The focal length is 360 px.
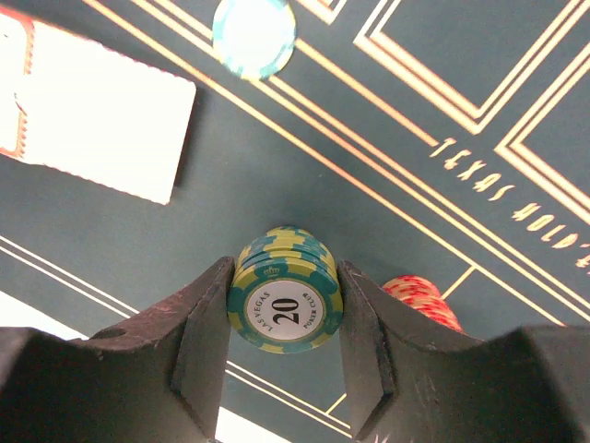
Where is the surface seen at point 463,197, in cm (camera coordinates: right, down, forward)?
(9.3, -1.3, 19.8)

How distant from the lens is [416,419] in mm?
61

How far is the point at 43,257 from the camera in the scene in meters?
0.23

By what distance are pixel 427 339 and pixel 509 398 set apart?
0.03 meters

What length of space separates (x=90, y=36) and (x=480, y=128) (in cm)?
20.1

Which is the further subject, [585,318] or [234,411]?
[234,411]

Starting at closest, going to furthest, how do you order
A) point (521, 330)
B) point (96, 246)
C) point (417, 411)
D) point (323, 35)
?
point (521, 330) < point (417, 411) < point (323, 35) < point (96, 246)

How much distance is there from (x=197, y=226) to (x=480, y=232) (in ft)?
0.53

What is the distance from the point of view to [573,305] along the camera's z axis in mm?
220

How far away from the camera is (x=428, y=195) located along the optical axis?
0.651 ft

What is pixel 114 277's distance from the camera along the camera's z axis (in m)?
0.23

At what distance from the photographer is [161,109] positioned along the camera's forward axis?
170 mm

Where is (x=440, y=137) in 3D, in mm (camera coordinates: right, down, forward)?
(76, -42, 187)

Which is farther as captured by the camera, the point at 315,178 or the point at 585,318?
the point at 585,318

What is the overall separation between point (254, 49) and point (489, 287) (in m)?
0.19

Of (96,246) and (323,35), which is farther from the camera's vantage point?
(96,246)

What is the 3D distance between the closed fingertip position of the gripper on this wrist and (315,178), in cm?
6.6

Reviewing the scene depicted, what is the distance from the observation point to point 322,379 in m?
0.25

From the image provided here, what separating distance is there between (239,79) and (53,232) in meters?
0.15

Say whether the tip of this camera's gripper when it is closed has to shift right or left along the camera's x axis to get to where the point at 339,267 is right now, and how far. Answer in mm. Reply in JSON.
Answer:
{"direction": "right", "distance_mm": 20}

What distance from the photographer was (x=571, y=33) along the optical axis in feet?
0.55

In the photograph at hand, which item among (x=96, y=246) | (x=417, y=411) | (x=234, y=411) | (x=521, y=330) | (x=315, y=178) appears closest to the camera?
(x=521, y=330)

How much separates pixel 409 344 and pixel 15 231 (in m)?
0.25

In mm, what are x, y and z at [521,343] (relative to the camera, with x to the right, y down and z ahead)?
(23, 12, 35)

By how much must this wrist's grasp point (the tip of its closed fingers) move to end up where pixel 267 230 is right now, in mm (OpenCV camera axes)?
(-12, -13, 62)

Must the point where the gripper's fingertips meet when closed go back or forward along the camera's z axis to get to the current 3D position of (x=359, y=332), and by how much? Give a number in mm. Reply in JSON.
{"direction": "back", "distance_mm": 53}

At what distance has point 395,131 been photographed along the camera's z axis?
0.19 metres
